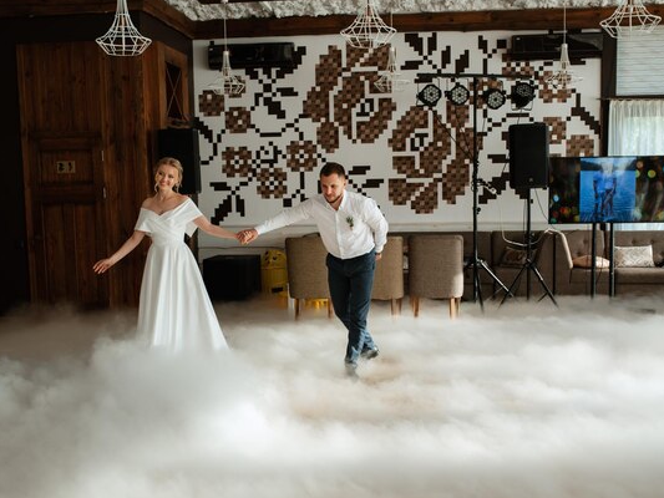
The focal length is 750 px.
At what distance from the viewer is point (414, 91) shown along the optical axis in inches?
327

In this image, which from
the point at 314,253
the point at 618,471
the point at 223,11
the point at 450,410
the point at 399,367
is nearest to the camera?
the point at 618,471

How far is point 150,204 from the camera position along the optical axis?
456cm

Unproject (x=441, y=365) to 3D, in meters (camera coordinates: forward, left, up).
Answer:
(4.87, -0.71, -0.75)

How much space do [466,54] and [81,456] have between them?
634cm

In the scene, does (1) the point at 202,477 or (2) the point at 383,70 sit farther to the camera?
(2) the point at 383,70

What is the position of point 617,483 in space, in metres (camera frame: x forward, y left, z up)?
(2.90, -1.10, -0.91)

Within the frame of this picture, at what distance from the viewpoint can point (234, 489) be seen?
2.91m

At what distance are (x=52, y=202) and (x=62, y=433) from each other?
158 inches

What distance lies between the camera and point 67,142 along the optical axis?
23.0ft

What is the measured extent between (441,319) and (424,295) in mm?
282

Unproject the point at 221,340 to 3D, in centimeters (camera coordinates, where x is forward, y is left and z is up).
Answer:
(466, 68, -56)

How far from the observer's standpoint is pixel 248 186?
8520 millimetres

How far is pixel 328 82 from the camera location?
838cm

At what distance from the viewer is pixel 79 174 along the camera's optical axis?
23.1 feet

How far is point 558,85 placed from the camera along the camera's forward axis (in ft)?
26.8

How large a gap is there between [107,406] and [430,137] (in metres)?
5.35

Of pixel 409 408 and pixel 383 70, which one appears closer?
pixel 409 408

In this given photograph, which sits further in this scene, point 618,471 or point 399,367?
point 399,367

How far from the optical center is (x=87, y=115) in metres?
6.95

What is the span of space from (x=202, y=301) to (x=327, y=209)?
0.94m

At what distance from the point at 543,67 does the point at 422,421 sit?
18.4 feet

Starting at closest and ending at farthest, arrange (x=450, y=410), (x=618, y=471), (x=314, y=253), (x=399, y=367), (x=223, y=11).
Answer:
(x=618, y=471) < (x=450, y=410) < (x=399, y=367) < (x=314, y=253) < (x=223, y=11)
